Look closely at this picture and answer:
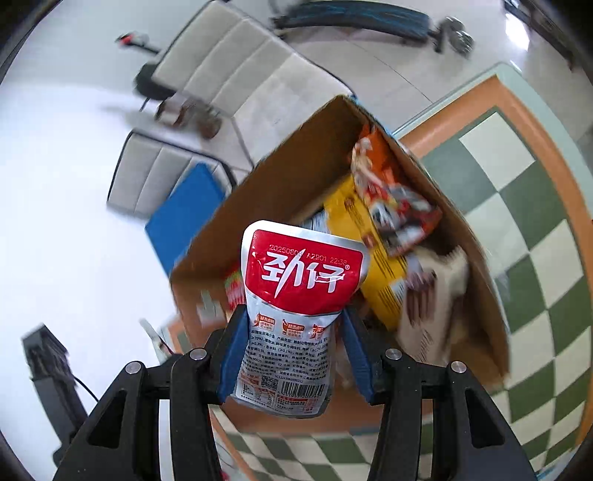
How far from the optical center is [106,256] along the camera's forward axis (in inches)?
25.97

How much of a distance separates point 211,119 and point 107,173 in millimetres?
954

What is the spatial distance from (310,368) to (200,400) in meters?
0.07

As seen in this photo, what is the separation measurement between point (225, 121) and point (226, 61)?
980mm

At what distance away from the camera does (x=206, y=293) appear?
1.085ft

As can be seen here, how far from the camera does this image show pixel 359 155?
0.537ft

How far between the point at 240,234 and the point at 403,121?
3.061ft

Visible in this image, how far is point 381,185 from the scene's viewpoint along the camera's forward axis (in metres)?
0.16

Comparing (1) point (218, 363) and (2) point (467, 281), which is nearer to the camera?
(1) point (218, 363)

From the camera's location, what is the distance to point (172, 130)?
131.8cm

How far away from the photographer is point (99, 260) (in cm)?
62.9

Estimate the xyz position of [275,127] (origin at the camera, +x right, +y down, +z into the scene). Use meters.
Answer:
(-0.063, -0.410, 0.680)

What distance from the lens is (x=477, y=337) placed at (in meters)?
0.16

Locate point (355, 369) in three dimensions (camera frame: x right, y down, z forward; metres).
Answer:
(0.025, 0.047, 0.081)

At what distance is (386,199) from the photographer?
0.16m

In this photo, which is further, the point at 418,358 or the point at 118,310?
the point at 118,310

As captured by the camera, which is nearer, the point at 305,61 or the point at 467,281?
the point at 467,281

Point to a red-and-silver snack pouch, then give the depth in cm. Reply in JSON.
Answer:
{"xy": [297, 315], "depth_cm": 10.6}
